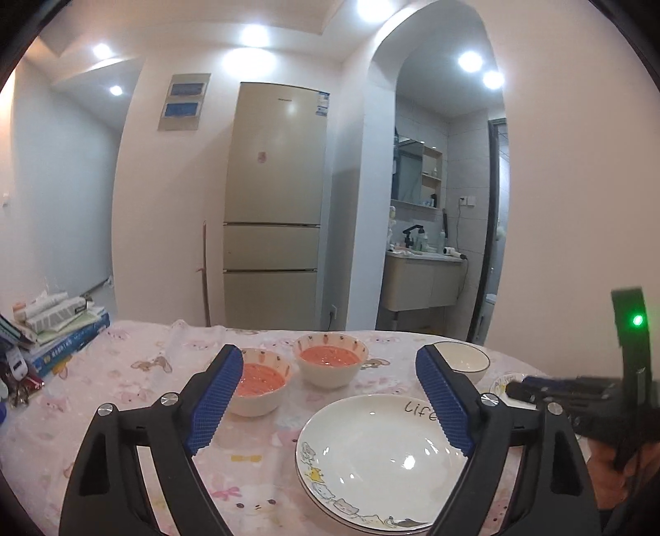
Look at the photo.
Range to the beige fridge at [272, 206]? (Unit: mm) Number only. 1261
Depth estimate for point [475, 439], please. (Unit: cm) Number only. 6.1
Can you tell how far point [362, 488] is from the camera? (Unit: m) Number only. 0.194
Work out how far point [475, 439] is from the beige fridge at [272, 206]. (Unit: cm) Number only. 131.9
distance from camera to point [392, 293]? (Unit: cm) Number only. 178.0
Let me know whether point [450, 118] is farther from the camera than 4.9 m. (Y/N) N.
